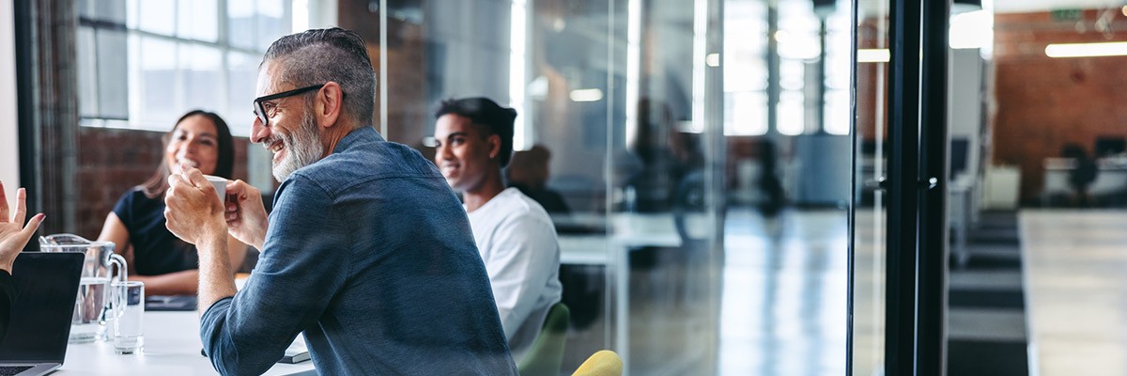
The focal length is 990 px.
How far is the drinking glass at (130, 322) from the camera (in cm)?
192.9
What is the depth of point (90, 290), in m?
2.12
